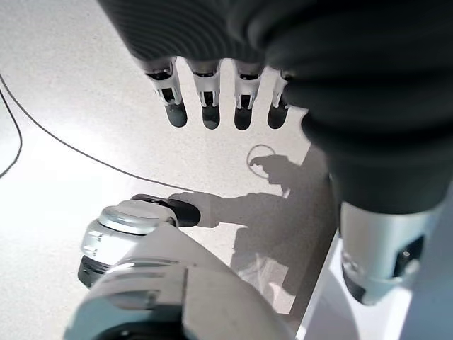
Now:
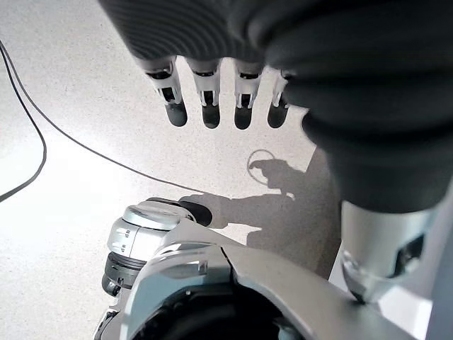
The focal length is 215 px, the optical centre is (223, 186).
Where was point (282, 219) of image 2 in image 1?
[273, 219]
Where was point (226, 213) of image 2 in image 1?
[216, 212]
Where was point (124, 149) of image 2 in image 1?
[111, 144]
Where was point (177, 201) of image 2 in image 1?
[165, 199]
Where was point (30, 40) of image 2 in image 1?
[12, 29]
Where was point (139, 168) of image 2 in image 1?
[125, 165]
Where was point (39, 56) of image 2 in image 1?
[22, 46]
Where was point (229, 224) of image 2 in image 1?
[219, 223]
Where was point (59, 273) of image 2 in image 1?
[42, 271]
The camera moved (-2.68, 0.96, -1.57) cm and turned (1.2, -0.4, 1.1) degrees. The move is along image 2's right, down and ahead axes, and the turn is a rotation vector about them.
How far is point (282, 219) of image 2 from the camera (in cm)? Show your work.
In image 1: (273, 219)
Lens distortion: small
With the camera's turn undone = (273, 219) rotated by (-1.2, 0.4, -1.1) degrees = (275, 223)
Disparity in x = 275 − 282 = -7 px, too small to triangulate
Depth by eye ≈ 76.4 cm
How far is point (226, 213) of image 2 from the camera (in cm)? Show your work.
In image 1: (216, 212)
Lens distortion: small
With the camera's turn undone = (216, 212) rotated by (-1.2, 0.4, -1.1) degrees = (218, 217)
Disparity in x = 218 − 226 = -8 px, too small to triangulate
Depth by eye ≈ 74.0 cm
